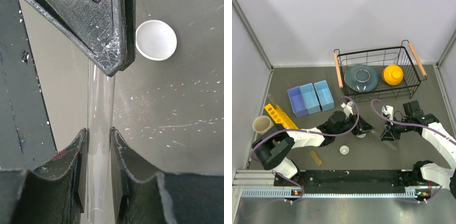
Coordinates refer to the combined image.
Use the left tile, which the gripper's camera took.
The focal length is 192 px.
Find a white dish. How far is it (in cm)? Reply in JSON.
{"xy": [156, 39], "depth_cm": 23.8}
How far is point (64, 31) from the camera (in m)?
0.098
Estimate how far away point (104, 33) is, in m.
0.095
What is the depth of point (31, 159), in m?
0.302
